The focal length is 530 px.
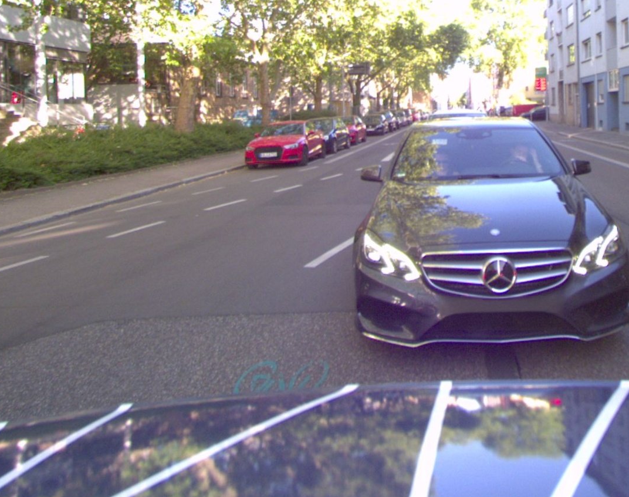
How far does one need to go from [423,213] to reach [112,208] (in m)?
9.23

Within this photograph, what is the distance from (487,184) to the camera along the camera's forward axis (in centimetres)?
502

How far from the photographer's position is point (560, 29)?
37334 millimetres

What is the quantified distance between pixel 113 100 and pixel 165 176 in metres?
31.8

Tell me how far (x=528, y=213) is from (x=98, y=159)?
531 inches

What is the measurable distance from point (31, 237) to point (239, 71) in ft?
149

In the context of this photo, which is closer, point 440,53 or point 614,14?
point 614,14

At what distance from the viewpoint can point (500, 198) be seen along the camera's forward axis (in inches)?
164

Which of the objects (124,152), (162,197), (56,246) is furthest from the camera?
(124,152)

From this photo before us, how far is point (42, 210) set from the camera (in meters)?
11.7

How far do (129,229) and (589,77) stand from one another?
2977 cm

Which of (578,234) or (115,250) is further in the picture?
(115,250)

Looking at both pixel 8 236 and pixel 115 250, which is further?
pixel 8 236

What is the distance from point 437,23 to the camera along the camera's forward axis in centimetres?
4918

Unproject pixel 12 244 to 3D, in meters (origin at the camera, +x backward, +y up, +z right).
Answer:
(-9.39, 0.22, -4.21)

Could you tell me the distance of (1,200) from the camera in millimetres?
12067

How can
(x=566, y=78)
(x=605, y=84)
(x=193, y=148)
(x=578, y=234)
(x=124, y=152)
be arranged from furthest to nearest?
(x=566, y=78) > (x=605, y=84) > (x=193, y=148) > (x=124, y=152) > (x=578, y=234)

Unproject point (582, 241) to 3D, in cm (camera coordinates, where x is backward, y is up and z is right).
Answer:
(-321, 1, 171)

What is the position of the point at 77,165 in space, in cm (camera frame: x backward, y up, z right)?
(-1425, 212, -535)

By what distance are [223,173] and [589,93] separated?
2601 centimetres

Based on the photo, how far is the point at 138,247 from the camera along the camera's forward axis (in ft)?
26.9

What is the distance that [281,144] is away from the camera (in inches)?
649

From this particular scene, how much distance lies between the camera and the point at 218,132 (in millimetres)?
23122
